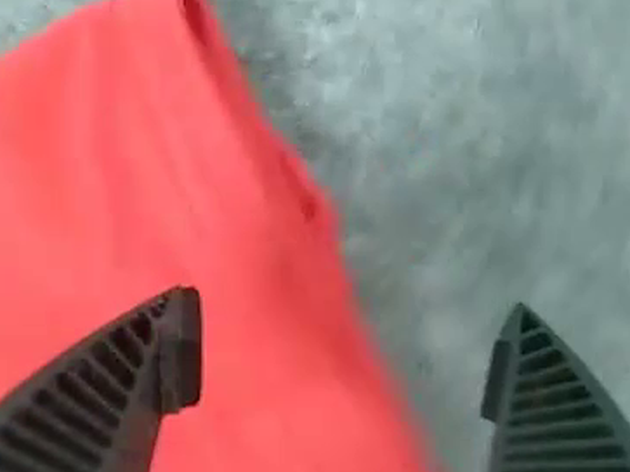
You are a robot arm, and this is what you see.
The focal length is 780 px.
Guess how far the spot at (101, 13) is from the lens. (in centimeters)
I'd estimate 18 cm.
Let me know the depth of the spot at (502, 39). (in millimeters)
Approximately 207 mm.
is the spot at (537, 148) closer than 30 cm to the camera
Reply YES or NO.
YES.
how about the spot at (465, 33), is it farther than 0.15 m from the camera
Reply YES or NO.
YES.
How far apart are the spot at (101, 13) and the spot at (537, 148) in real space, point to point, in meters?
Best guess: 0.12 m.
